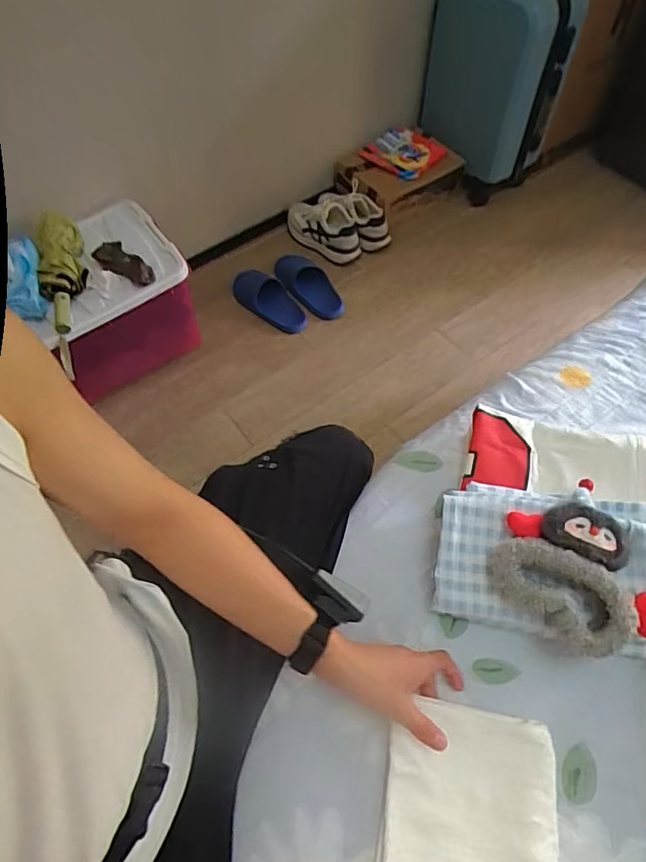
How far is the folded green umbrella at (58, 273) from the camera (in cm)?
113.0
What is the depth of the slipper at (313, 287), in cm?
147.7
